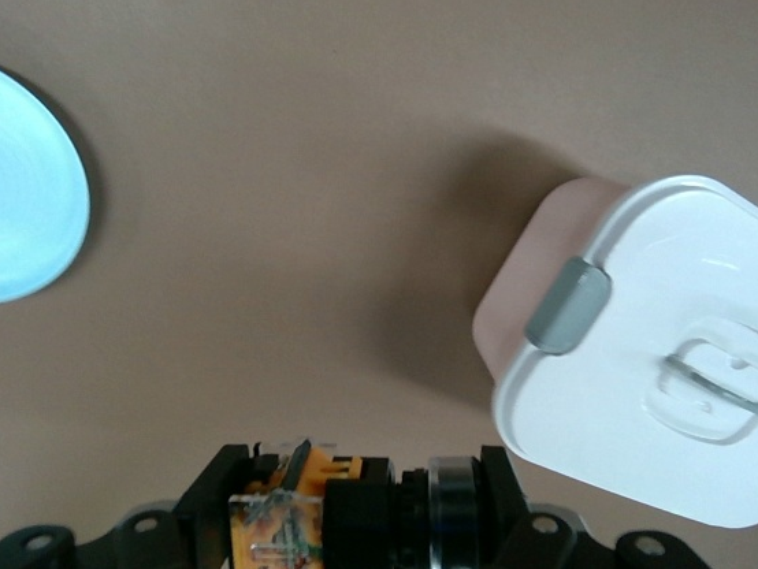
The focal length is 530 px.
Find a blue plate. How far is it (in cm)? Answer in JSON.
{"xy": [8, 197], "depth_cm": 40.0}
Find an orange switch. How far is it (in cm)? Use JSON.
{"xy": [278, 542], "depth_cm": 13.0}
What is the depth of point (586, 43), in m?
0.44
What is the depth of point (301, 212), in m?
0.45
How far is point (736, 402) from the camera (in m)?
0.41
